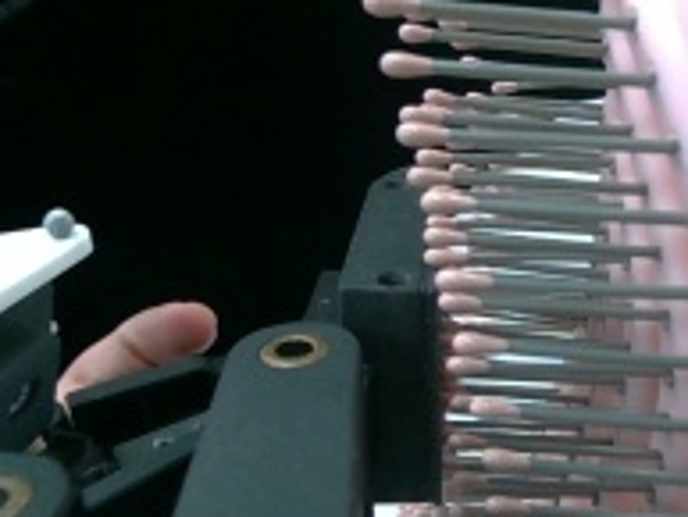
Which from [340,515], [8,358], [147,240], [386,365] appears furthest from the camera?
[147,240]

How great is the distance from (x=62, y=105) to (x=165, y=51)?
0.500 feet

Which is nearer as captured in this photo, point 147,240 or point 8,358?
point 8,358

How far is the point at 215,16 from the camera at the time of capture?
3.751 ft

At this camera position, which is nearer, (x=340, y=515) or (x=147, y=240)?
(x=340, y=515)

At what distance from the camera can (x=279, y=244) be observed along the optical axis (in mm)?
1255

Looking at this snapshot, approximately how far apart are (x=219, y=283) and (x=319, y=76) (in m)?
0.351

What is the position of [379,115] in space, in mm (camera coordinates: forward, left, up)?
(1260, -62, 230)

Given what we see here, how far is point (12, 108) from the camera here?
1.106 metres

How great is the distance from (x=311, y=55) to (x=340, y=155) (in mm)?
159

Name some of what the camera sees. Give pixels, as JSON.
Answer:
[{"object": "bristles", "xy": [540, 229]}]

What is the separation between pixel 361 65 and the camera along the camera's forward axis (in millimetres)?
1233

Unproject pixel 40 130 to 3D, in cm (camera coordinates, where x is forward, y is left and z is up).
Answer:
(112.4, 39.5, 17.3)

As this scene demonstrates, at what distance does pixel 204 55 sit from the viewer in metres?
1.154

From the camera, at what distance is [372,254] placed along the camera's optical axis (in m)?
0.090

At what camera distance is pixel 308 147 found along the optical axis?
48.61 inches

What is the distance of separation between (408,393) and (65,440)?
0.139 meters

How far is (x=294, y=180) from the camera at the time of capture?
1.239 meters
